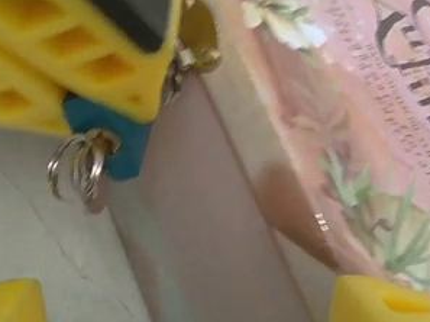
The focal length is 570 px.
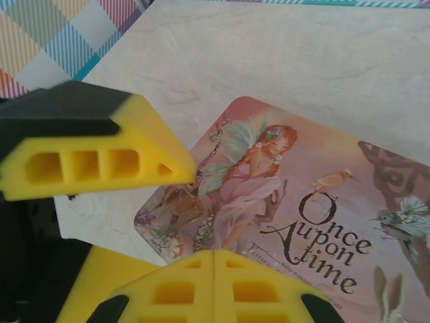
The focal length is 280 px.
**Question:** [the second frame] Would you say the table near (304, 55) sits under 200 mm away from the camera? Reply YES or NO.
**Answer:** NO

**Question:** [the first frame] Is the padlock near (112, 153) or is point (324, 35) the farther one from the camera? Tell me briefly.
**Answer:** Point (324, 35) is more distant.

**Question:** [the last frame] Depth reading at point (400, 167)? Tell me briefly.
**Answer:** That's 208 mm.

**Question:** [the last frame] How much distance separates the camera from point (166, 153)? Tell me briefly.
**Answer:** I'd estimate 92 mm.

